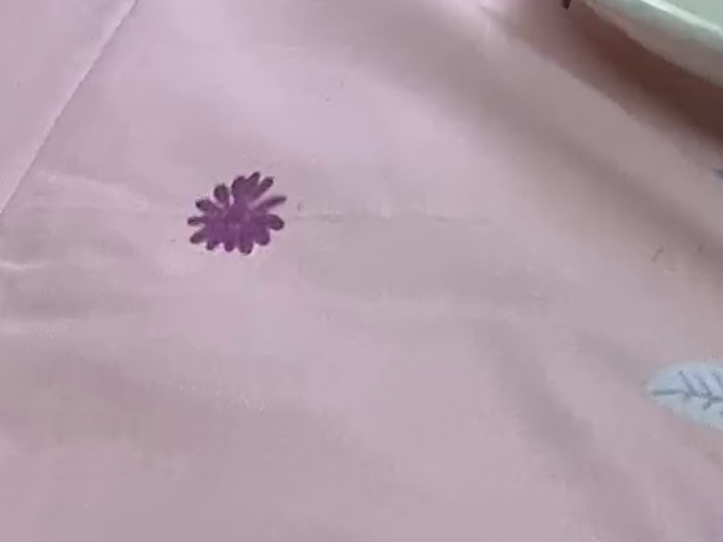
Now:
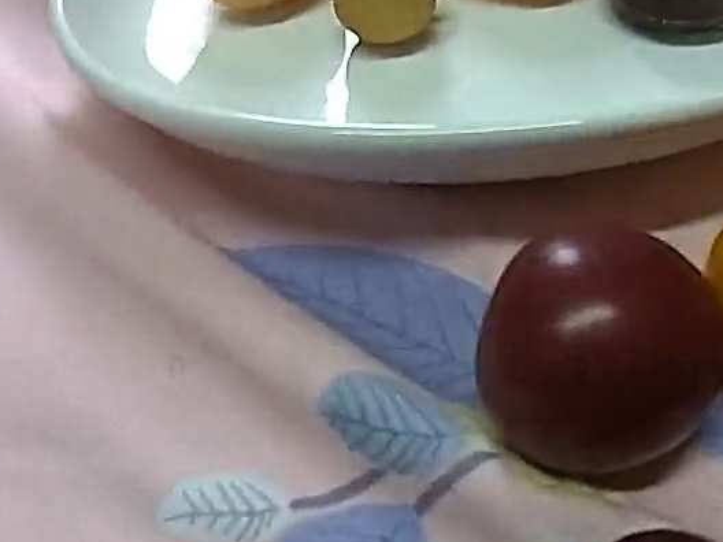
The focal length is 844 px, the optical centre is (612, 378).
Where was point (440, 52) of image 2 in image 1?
out of view
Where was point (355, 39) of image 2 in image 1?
out of view
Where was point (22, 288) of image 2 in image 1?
[475, 158]
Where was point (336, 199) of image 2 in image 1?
out of view
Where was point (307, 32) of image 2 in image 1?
out of view
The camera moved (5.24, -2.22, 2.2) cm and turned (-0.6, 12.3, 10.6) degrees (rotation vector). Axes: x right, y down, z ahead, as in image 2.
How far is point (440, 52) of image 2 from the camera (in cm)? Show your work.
Same point in image 1: out of view, so can't triangulate
Estimated depth: about 20.3 cm
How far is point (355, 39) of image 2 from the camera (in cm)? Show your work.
Same point in image 1: out of view, so can't triangulate
Estimated depth: about 20.5 cm
